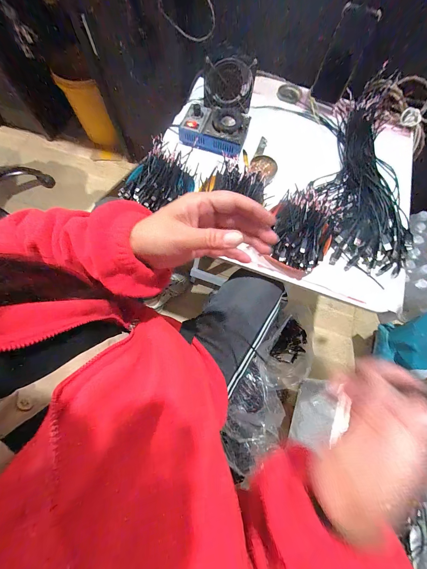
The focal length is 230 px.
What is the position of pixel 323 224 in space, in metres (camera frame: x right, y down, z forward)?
(0.216, -0.118, 0.456)

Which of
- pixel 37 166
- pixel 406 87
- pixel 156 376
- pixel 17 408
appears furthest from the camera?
pixel 37 166

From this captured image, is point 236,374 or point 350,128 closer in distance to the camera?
point 236,374

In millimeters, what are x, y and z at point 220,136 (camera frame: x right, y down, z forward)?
(15, -332, 521)

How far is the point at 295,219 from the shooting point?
0.445 metres

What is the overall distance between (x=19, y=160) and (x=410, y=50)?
151.7 cm

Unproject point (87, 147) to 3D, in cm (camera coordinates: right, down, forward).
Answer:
(-64.0, -69.7, 117.7)

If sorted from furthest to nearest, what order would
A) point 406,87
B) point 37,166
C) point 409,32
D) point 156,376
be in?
point 37,166
point 406,87
point 409,32
point 156,376

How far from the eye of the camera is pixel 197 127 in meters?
0.532

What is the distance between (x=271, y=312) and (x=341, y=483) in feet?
1.127

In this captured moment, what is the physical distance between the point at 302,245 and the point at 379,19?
1.802ft

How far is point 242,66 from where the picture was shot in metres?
0.528

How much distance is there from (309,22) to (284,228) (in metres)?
0.500

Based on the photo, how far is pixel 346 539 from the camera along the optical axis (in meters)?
0.160

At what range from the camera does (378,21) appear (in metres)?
0.503

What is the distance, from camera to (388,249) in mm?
449

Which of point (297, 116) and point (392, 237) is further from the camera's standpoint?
point (297, 116)

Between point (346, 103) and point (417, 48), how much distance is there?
0.500ft

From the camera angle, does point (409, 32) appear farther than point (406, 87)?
No

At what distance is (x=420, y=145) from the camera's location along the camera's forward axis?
642mm

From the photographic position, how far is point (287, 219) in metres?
0.447

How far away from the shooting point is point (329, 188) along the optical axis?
52.7cm

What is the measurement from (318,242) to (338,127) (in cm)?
38.8
